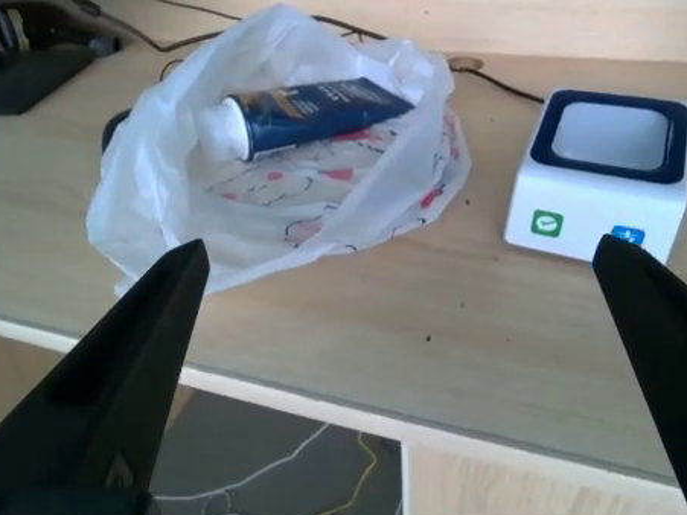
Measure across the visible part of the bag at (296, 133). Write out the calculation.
Real span ≈ 32.1 cm
Endpoints: (97, 192), (452, 88)
Apparent span = √((452 − 97)² + (192 − 88)²) = 370 px
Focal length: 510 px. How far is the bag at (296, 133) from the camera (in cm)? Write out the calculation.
Depth = focal length × real span ÷ apparent span = 510 × 32.1 ÷ 370 = 44.2 cm
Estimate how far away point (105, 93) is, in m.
0.64
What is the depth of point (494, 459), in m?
0.27
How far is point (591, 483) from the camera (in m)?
0.26
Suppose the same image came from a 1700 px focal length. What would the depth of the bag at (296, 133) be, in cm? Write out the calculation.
Depth = focal length × real span ÷ apparent span = 1700 × 32.1 ÷ 370 = 147.5 cm
